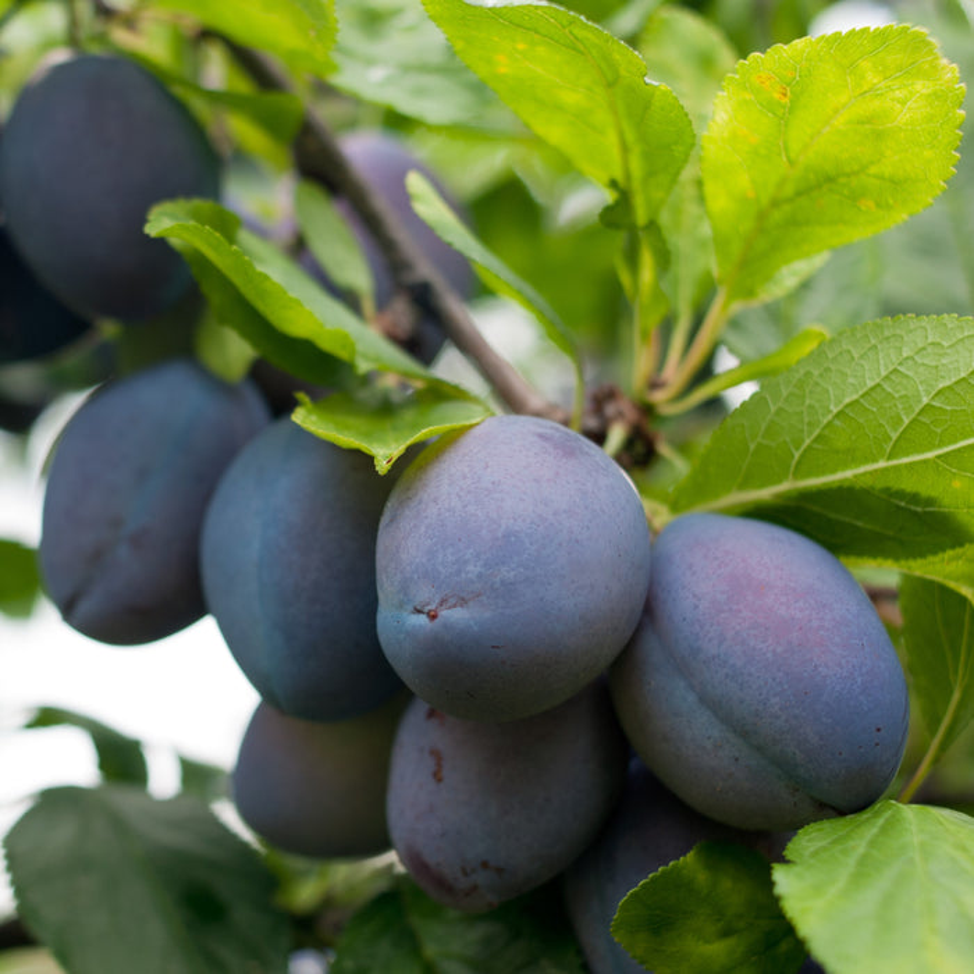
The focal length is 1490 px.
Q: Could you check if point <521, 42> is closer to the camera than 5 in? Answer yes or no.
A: No
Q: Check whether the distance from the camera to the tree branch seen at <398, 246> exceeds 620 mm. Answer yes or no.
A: No
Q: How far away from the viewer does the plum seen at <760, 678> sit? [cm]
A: Around 19.6 cm
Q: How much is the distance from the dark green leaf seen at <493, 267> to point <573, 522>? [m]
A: Around 0.050 m
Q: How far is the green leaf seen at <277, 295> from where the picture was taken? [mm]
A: Around 215 mm
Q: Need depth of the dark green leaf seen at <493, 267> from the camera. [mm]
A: Around 225 mm
